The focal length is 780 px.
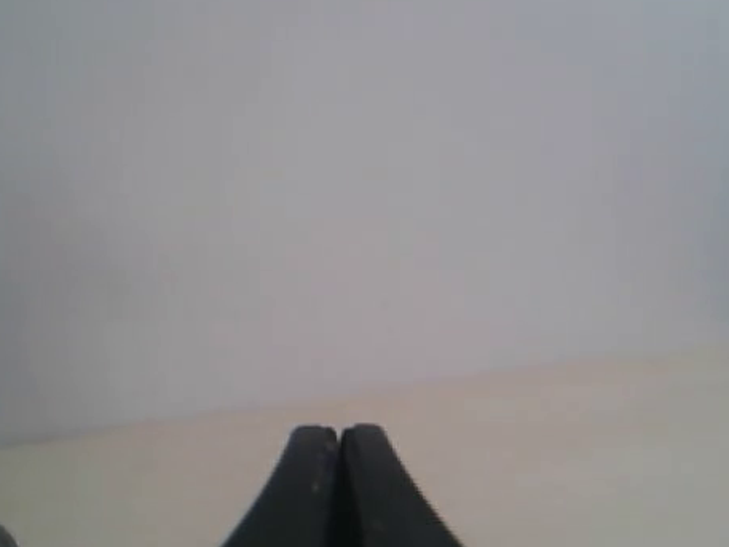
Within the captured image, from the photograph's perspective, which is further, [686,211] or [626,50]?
[686,211]

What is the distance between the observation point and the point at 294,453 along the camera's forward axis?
0.10 m

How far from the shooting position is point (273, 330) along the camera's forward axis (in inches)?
26.76

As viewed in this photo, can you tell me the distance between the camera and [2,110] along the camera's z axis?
589 millimetres

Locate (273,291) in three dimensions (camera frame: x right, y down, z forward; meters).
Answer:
(-0.078, 0.015, 0.667)

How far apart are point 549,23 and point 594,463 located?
1.096 feet

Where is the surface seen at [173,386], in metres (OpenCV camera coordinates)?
(-0.168, 0.100, 0.687)

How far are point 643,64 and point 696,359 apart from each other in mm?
267

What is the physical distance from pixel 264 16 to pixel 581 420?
0.40m

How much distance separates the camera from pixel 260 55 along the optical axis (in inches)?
23.59

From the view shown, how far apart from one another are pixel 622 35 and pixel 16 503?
591 mm

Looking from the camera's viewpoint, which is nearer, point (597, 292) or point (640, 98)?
point (640, 98)

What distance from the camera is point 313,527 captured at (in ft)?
0.28

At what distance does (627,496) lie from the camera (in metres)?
0.53

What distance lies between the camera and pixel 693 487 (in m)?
0.54

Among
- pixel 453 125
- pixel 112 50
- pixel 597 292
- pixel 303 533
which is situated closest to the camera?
pixel 303 533

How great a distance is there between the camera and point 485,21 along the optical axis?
61.2cm

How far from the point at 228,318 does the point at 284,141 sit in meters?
0.16

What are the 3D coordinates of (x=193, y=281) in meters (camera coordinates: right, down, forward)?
(-0.143, 0.007, 0.654)

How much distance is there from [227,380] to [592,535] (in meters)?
0.33

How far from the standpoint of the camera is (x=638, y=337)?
28.73 inches

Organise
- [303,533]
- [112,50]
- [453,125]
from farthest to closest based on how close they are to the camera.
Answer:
1. [453,125]
2. [112,50]
3. [303,533]
